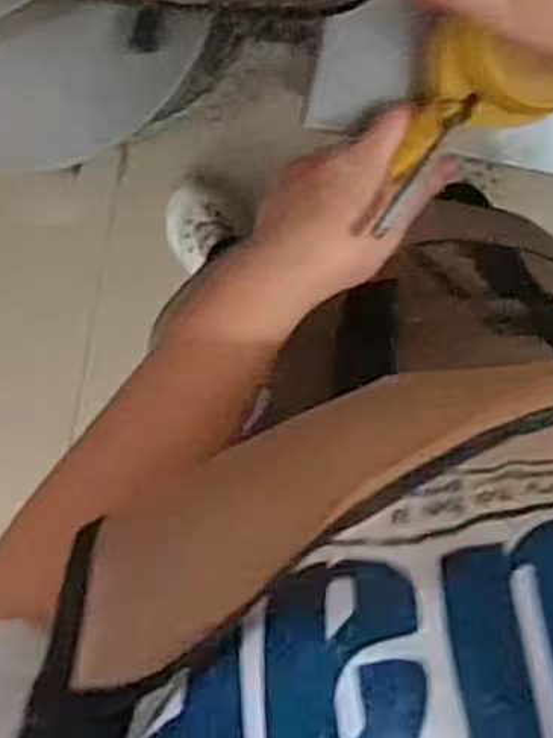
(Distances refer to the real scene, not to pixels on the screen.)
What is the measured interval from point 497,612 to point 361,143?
0.962ft

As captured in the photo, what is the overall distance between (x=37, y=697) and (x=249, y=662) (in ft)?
0.215

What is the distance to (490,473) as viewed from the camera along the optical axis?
0.295m

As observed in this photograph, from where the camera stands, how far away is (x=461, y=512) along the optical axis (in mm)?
282

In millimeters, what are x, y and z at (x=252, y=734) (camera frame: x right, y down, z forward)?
(-6, 87, 241)

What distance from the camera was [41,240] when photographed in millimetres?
1468

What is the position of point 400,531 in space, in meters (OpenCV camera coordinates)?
(0.038, 0.046, 0.281)

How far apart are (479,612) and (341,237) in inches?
9.59

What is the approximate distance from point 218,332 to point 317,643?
0.206 meters

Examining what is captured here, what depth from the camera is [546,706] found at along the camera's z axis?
22.9cm

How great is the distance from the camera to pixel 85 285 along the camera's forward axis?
4.866 ft

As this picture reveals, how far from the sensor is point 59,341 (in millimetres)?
1535

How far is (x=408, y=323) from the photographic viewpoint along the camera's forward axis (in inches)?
19.46

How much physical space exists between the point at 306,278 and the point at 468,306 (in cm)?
11.1

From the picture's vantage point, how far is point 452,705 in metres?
0.223

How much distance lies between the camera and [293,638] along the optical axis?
9.91 inches

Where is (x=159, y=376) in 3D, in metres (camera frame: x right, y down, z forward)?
(-0.056, 0.001, 0.421)
